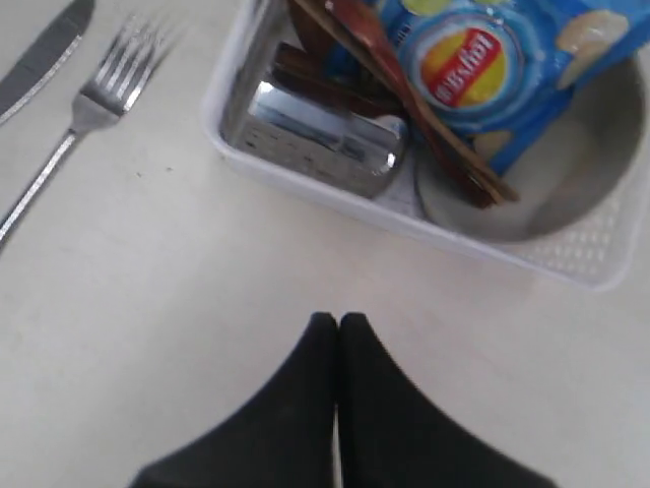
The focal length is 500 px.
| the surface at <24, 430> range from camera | 26.4 cm |
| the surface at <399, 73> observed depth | 23.2 cm |
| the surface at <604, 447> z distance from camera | 34.4 cm |
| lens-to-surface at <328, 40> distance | 26.0 cm |
